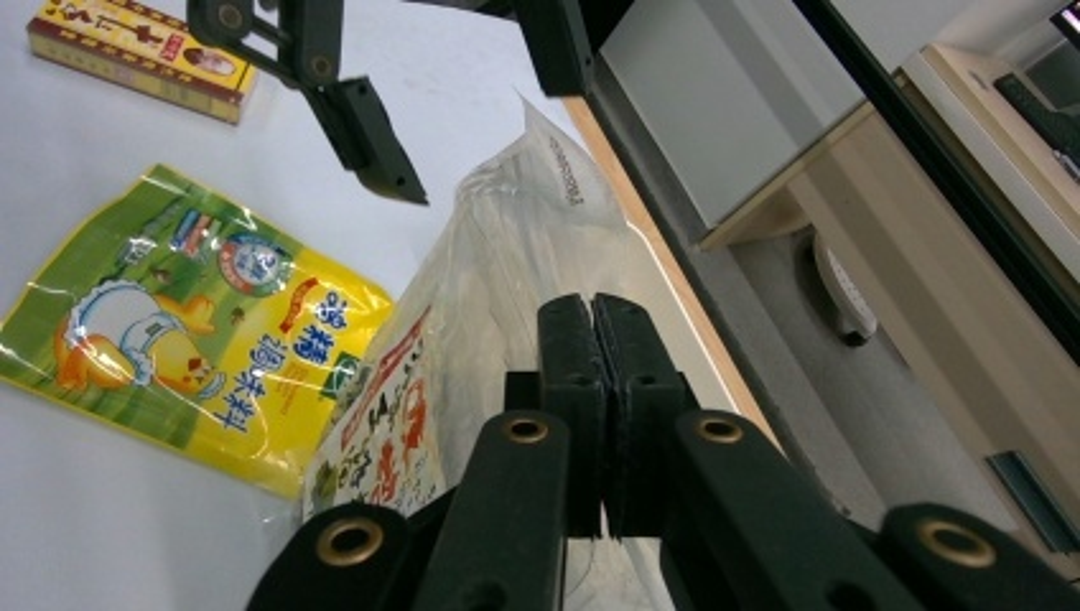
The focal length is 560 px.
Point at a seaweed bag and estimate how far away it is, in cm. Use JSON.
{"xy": [189, 327], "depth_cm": 30.2}
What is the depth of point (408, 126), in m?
0.486
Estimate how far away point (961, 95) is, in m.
1.136
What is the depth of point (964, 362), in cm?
121.4
